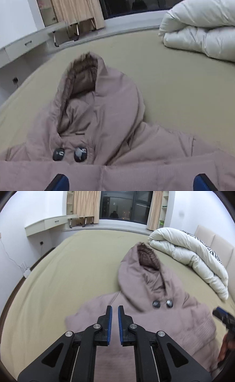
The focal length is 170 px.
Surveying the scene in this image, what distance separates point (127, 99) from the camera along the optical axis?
1.073 feet

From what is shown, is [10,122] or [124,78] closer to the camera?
[124,78]

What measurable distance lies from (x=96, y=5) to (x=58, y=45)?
0.995 m

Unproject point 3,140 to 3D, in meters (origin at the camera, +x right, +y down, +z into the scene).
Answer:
(-0.391, 0.129, 0.446)

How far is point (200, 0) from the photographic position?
0.546m

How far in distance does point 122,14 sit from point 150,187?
3.027m

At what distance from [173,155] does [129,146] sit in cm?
7.1

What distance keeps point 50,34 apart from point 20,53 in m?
0.709

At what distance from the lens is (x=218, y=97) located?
0.359m

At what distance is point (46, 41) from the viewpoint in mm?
2084

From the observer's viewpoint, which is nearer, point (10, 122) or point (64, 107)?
point (64, 107)

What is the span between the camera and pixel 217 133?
0.260 metres

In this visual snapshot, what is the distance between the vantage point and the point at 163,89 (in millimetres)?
437

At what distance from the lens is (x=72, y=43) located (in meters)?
2.076

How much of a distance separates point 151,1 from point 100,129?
294.4 cm

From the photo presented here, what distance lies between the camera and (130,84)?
14.57 inches

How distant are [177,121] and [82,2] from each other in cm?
285.6

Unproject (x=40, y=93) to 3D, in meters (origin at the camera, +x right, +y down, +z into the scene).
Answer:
(-0.339, -0.023, 0.677)

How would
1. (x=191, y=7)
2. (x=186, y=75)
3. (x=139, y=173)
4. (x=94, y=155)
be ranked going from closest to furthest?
(x=139, y=173) < (x=94, y=155) < (x=186, y=75) < (x=191, y=7)

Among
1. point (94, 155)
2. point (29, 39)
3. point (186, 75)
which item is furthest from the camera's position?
point (29, 39)

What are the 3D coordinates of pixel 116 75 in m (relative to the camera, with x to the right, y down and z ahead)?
(-0.003, -0.048, 0.397)

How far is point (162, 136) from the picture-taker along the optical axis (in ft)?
0.818

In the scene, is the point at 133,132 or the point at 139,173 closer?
the point at 139,173
